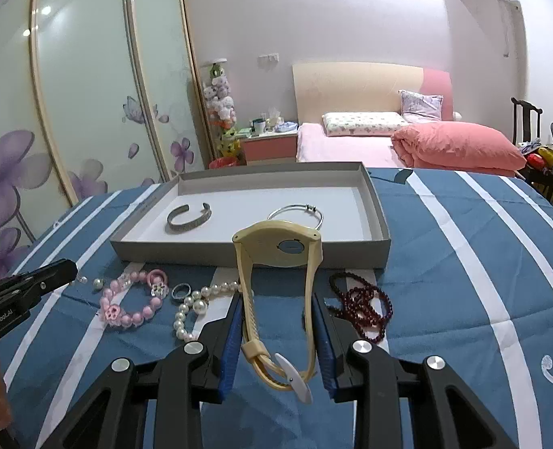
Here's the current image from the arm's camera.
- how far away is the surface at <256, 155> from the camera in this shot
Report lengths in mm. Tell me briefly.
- Roughly 2023 millimeters.
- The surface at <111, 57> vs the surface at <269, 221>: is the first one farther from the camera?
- yep
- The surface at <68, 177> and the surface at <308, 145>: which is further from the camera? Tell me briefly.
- I think the surface at <308, 145>.
